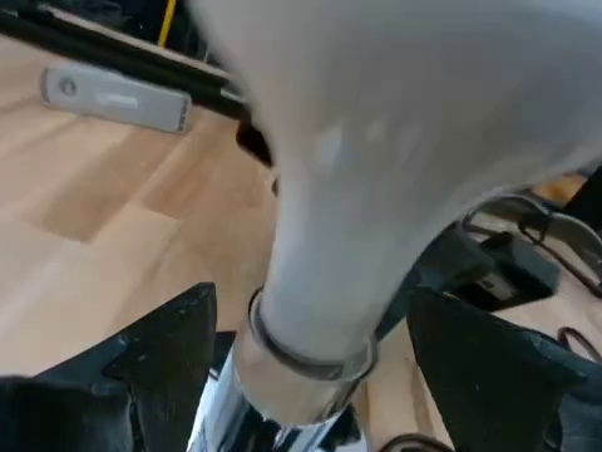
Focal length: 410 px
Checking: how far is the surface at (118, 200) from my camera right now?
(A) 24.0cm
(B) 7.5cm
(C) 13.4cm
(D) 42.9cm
(A)
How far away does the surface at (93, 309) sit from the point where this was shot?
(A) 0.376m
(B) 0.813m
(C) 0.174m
(C)
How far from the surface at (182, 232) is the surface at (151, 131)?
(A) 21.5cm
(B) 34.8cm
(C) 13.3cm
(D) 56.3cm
(C)
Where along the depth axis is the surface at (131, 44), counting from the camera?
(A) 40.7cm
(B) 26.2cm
(A)
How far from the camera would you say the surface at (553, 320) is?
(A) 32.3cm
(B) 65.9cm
(A)
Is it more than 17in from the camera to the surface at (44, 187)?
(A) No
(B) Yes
(A)
